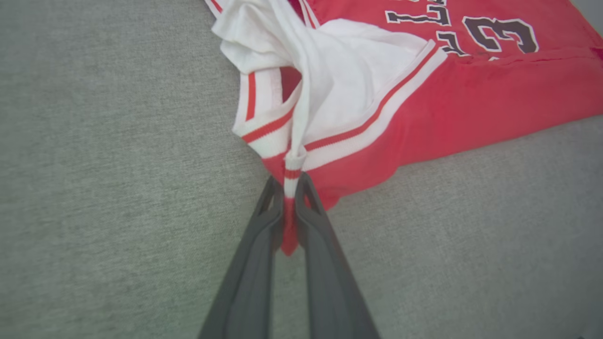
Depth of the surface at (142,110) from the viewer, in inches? 5.1
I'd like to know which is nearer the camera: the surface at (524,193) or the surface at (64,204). surface at (64,204)
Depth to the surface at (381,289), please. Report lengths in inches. 5.0
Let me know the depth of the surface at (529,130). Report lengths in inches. 6.9
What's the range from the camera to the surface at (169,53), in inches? 5.8
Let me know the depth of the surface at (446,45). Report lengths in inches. 7.3
